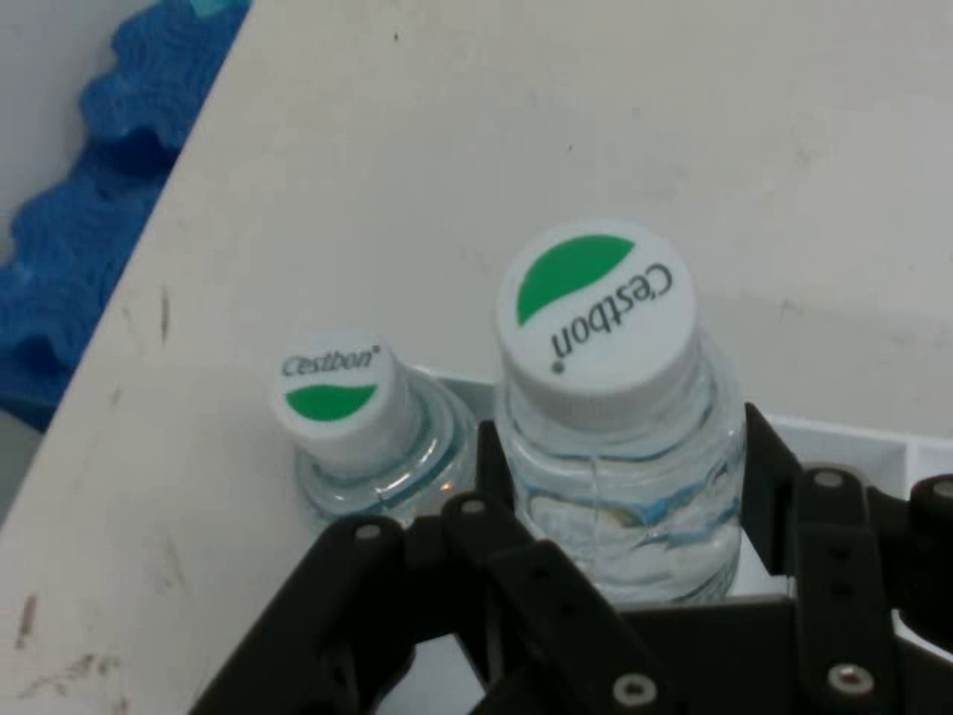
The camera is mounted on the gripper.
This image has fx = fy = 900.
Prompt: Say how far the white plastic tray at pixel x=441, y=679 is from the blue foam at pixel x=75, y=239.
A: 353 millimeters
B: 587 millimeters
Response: A

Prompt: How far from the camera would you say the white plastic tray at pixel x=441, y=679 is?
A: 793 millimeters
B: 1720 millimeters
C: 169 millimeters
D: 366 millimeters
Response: D

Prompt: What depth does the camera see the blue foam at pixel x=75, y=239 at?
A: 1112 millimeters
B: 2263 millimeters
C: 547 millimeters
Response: C

